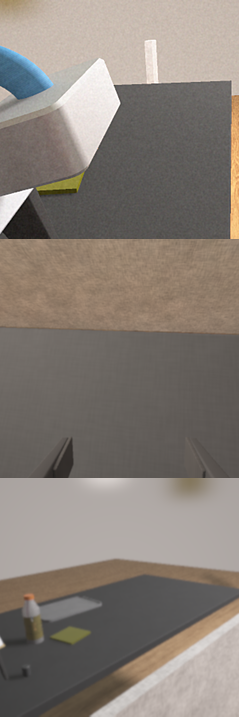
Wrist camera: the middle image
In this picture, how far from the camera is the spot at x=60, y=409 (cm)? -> 15.1 cm
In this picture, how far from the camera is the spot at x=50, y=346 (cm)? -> 16.5 cm
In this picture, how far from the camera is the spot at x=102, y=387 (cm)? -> 15.0 cm
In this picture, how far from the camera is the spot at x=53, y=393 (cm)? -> 15.5 cm
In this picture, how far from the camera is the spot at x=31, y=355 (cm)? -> 16.6 cm
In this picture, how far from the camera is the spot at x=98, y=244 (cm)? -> 42.9 cm
